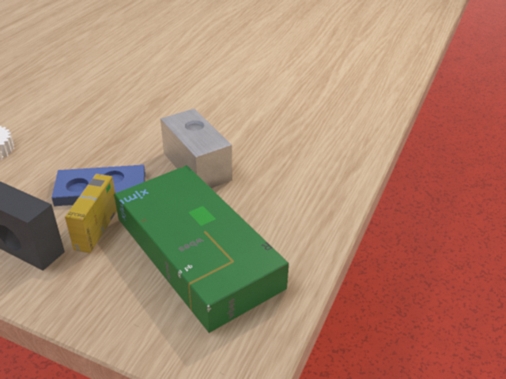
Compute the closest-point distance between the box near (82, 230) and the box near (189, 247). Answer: 6 millimeters
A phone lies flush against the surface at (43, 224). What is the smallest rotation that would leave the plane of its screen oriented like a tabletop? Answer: 90 deg
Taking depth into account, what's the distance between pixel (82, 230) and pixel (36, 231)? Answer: 35 millimeters
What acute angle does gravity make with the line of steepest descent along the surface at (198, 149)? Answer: 90 deg
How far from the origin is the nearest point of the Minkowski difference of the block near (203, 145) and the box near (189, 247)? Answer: 5 millimeters
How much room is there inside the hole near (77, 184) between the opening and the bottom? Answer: 6 millimeters
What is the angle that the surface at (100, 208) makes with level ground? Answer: 90 deg
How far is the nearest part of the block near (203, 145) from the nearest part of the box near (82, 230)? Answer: 72 millimeters
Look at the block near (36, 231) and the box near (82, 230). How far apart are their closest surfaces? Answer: 7 millimeters
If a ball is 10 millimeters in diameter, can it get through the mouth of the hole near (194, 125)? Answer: Yes
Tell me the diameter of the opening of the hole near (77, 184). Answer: 21 millimeters
